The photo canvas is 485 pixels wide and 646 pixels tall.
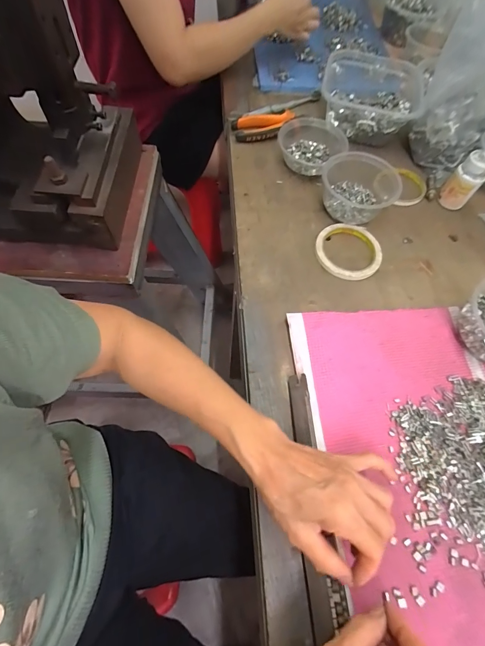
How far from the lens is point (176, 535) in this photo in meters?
0.508

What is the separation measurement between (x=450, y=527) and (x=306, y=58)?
854mm

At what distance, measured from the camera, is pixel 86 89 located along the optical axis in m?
0.401

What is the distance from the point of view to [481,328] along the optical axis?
16.02 inches

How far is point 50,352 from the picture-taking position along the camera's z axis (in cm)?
26.0

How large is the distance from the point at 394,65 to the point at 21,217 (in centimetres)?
72.5

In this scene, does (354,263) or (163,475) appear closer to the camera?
(354,263)

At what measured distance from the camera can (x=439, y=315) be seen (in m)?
0.443

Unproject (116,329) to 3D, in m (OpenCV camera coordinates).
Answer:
(-0.131, 0.007, 0.343)

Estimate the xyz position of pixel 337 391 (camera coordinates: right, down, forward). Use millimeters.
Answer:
(113, 81, 392)

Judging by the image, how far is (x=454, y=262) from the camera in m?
0.492

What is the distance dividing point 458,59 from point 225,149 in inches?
19.02

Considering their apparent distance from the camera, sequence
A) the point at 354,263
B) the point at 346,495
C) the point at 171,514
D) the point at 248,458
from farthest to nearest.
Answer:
the point at 171,514, the point at 354,263, the point at 248,458, the point at 346,495

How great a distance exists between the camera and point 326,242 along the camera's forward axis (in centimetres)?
49.0

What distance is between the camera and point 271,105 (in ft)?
1.997

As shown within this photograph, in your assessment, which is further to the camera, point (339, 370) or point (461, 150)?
point (461, 150)

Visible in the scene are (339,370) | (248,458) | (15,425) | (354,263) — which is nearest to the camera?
(15,425)

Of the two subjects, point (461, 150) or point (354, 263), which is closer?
point (354, 263)

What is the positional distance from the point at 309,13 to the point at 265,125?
273mm

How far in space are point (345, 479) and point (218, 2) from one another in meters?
1.129

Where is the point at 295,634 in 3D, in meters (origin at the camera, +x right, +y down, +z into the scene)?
(0.048, 0.282, 0.303)

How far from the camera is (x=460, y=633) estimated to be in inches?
11.81

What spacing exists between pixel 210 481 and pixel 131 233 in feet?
1.423
